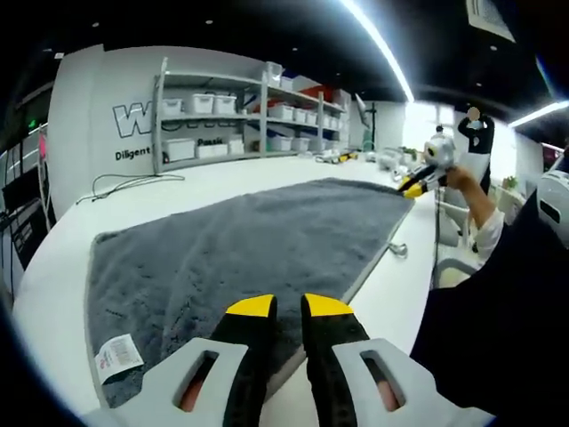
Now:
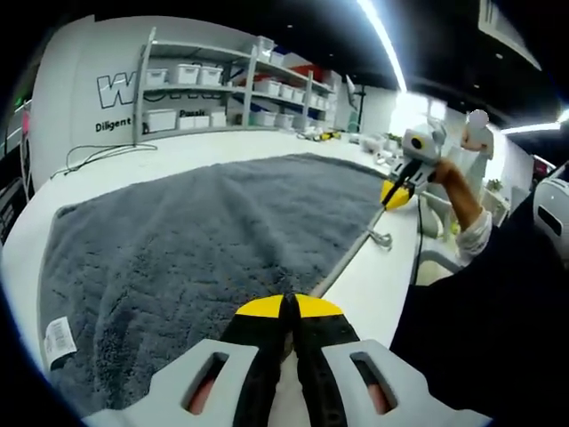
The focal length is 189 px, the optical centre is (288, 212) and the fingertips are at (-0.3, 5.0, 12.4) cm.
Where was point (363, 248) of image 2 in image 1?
[383, 258]
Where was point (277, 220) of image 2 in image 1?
[308, 240]
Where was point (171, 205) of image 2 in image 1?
[211, 233]
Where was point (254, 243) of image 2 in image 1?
[289, 259]
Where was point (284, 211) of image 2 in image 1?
[314, 232]
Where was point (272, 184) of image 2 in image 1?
[301, 210]
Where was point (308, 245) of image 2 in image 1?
[337, 258]
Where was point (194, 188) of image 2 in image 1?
[230, 216]
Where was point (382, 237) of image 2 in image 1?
[399, 247]
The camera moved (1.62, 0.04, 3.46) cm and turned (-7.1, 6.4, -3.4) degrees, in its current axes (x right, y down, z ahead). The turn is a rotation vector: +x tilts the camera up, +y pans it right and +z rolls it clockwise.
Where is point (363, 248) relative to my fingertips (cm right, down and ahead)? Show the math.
In image 1: (383, 258)
Lens distortion: too large to triangulate
Estimated depth ≈ 19.2 cm
Right of the camera ≈ 8.2 cm
Down from the camera ≈ 3.9 cm
Offset = (right, down, depth) − fingertips = (8.2, 3.9, 19.2) − (-0.3, 5.0, 12.4) = (8.5, -1.1, 6.8) cm
Between the fingers? no
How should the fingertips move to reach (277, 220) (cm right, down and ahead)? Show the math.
In image 1: (308, 240)
Lens distortion: small
Without the rotation = (308, 240) rotated by (7.1, -6.4, 3.4) degrees = (286, 217)
Disparity in x = 286 − 277 = 9 px, too small to triangulate
Estimated depth ≈ 21.2 cm
Right of the camera = (x − centre x) × depth ÷ focal length = (277 − 288) × 21.2 ÷ 189 = -1.2 cm
Down from the camera = (y − centre y) × depth ÷ focal length = (220 − 212) × 21.2 ÷ 189 = 0.9 cm
Offset = (right, down, depth) − fingertips = (-1.2, 0.9, 21.2) − (-0.3, 5.0, 12.4) = (-0.9, -4.1, 8.8) cm
Between the fingers? no
